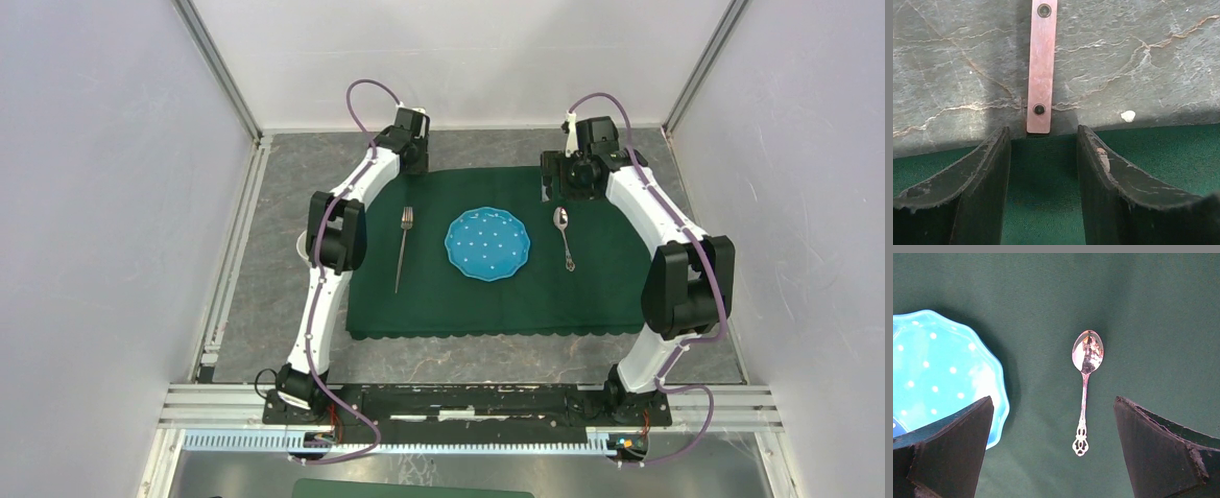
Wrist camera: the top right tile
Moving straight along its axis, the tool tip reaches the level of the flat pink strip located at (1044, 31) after 0.04 metres.
